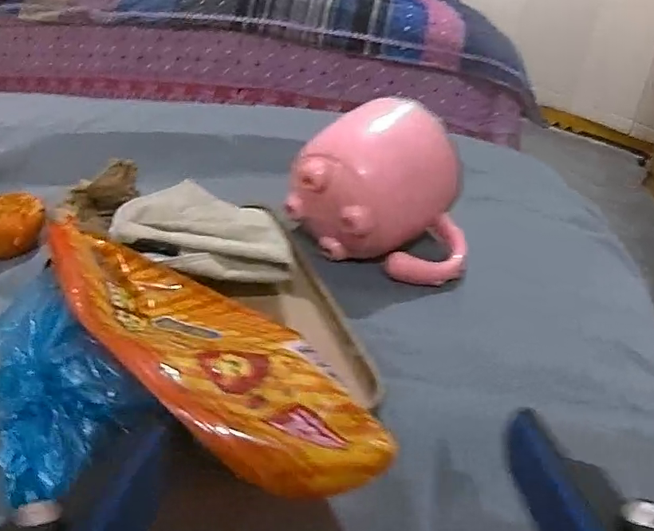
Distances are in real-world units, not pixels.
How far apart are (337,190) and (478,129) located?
95.3cm

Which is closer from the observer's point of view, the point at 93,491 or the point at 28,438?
the point at 93,491

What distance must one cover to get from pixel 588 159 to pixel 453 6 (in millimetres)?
1215

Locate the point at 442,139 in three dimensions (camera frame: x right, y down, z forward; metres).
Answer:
(0.060, -0.067, 0.247)

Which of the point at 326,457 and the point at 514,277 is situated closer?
the point at 326,457

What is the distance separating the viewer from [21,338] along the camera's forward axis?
0.139 metres

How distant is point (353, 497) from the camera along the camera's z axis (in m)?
0.153

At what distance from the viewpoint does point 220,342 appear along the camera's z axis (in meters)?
0.142

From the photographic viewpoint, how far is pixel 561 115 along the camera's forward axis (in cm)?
234.8

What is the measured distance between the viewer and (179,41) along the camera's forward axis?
1.052 metres

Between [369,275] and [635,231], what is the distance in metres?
1.697

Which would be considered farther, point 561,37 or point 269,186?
point 561,37

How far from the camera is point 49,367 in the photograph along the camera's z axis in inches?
5.12

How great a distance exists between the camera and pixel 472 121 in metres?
1.073

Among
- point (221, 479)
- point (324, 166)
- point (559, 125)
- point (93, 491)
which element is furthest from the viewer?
point (559, 125)

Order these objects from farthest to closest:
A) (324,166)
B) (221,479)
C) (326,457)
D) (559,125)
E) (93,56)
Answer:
(559,125) > (93,56) > (324,166) > (221,479) > (326,457)

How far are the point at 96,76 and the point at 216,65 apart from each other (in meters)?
0.338

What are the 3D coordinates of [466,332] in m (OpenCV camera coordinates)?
(0.067, 0.032, 0.228)

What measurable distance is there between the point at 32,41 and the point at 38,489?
136.7 cm

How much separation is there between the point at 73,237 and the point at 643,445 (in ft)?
0.824

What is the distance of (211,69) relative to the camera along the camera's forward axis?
108.7 cm

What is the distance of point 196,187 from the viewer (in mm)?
255

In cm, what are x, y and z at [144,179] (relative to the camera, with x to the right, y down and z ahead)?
(-11.5, -5.5, 29.4)
